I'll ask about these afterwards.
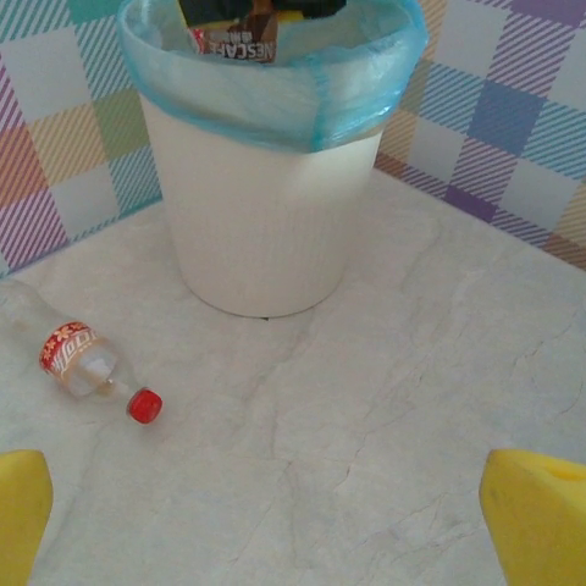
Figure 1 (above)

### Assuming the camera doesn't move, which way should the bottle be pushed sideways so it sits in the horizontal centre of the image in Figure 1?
Right.

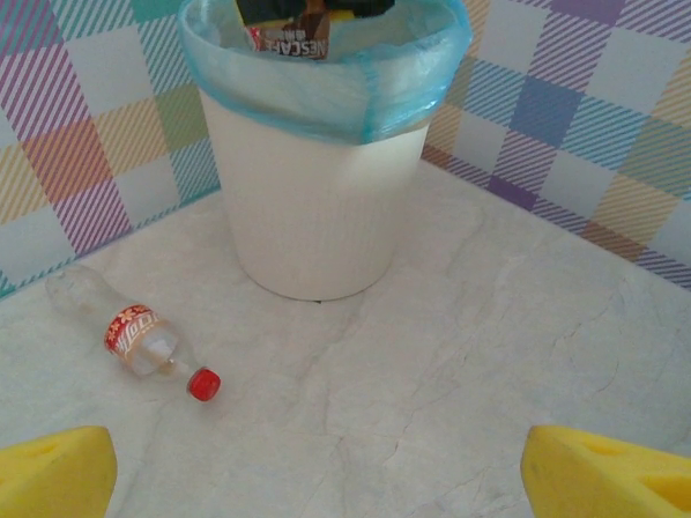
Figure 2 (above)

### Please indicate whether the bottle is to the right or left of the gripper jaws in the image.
Left.

